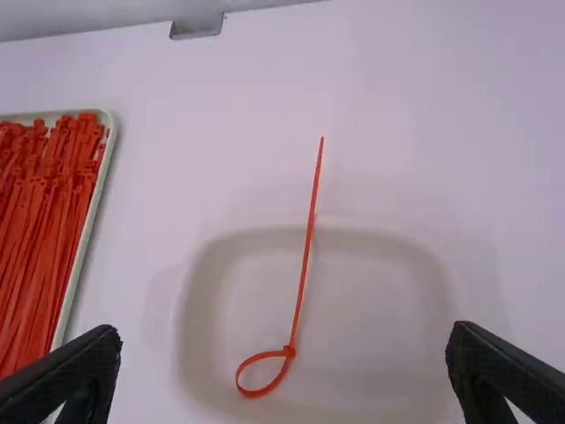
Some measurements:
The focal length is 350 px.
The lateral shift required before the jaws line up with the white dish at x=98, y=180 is eighteen centimetres left.
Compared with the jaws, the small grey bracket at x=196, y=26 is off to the left.
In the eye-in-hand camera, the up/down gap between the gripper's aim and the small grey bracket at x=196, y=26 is ten centimetres up.
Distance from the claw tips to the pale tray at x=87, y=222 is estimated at twenty-nine centimetres.
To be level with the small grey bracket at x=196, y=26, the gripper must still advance thirty-nine centimetres.
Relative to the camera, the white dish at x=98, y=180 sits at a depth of thirty-three centimetres.
